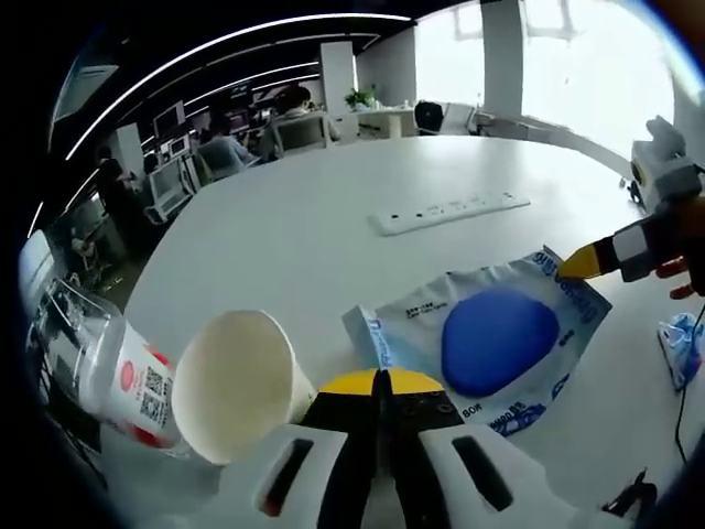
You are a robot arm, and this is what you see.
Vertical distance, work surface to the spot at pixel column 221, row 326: 8 centimetres
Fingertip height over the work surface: 4 centimetres
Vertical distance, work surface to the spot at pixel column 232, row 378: 8 centimetres
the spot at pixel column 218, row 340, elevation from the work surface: 8 centimetres
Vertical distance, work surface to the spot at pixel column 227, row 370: 8 centimetres
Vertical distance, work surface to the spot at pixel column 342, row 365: 0 centimetres
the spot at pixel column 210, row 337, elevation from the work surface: 8 centimetres
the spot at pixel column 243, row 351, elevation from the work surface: 8 centimetres
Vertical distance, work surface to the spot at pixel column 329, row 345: 0 centimetres
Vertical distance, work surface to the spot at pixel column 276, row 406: 8 centimetres
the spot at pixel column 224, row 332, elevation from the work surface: 8 centimetres
